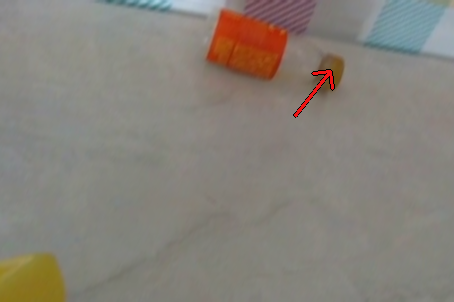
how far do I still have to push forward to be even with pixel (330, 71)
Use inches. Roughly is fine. around 15 in
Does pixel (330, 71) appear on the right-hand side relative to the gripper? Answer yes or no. yes
